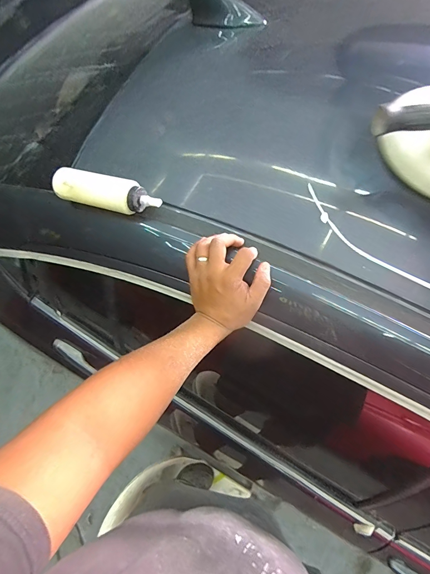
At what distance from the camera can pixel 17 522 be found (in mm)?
236

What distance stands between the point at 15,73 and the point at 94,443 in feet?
4.212

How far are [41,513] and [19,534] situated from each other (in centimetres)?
2.0

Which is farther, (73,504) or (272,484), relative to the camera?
(272,484)

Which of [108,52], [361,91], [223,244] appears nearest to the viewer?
[223,244]

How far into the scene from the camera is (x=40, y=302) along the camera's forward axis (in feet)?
2.859

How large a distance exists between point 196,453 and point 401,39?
1.788 meters

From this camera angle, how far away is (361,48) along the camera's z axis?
2.019 feet

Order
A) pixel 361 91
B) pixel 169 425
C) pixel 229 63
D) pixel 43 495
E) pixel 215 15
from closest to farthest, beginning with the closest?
1. pixel 43 495
2. pixel 361 91
3. pixel 229 63
4. pixel 215 15
5. pixel 169 425

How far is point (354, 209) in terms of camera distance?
0.556m

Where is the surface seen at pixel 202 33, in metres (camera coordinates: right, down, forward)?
(-0.027, -0.567, 0.719)

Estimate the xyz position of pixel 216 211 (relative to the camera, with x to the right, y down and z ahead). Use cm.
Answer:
(0.3, -12.2, 52.7)

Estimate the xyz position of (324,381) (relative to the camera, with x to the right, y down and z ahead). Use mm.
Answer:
(290, 251, 863)

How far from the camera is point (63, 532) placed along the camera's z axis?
0.900 ft

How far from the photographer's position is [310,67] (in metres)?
0.614

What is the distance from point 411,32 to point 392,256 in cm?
44.5

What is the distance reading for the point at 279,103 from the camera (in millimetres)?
589

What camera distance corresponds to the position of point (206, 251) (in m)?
0.468

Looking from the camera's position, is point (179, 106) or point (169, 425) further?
point (169, 425)

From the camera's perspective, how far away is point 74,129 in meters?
0.674

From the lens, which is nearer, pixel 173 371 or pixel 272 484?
pixel 173 371

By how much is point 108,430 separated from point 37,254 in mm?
494

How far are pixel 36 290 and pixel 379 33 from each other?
0.949 m
